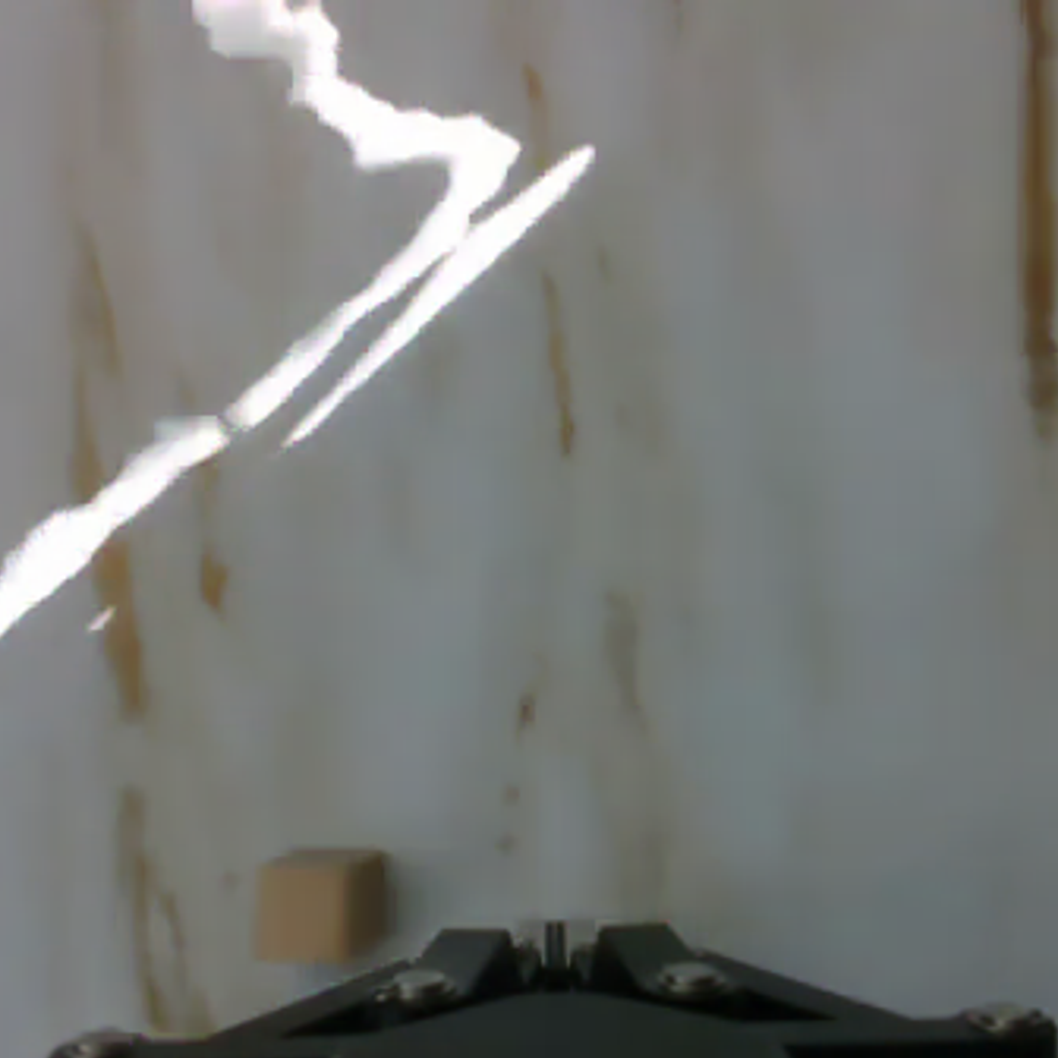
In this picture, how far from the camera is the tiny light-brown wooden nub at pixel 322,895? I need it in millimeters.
277 mm.
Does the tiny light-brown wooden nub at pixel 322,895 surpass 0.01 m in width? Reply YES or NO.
YES.
